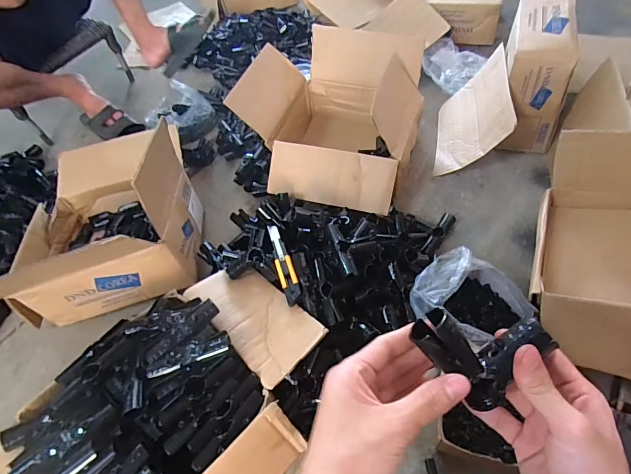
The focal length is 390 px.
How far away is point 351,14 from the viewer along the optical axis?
66.00 inches

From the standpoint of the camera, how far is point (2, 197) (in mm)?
1082

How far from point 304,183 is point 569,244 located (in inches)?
23.61

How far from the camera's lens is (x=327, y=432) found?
0.839 feet

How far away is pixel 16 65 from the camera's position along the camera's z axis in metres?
1.14

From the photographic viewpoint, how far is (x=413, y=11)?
1.30 metres

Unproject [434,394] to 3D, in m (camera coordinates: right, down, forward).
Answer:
(0.081, 0.106, 0.256)

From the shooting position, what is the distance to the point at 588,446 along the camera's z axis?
23.0 cm

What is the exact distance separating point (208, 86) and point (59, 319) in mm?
923

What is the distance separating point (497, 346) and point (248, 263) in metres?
0.56

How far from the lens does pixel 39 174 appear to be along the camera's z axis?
1221 millimetres

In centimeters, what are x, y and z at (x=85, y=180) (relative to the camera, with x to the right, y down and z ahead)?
(-59.1, -14.8, 109.0)

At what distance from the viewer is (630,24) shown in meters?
1.41

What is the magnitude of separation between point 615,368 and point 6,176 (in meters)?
1.51

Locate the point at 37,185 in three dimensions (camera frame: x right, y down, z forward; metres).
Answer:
(-0.761, -0.142, 1.174)

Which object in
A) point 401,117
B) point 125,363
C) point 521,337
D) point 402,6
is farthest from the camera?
point 402,6

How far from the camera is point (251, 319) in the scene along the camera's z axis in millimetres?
724

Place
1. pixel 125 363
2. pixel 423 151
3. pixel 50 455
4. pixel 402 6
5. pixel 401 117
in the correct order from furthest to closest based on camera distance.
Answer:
pixel 402 6, pixel 423 151, pixel 401 117, pixel 125 363, pixel 50 455

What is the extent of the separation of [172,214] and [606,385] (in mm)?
909

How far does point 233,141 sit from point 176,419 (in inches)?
31.35

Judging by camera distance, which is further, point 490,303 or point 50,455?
point 490,303

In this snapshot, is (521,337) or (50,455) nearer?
(521,337)

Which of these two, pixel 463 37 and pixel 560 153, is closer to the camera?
pixel 560 153
